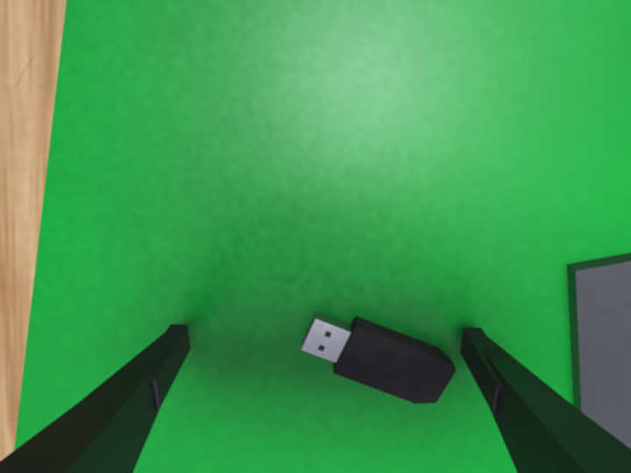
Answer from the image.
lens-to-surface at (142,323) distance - 5.3 inches.
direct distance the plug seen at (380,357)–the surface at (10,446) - 5.7 inches.
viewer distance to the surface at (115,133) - 4.6 inches.
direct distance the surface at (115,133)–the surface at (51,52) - 1.0 inches.
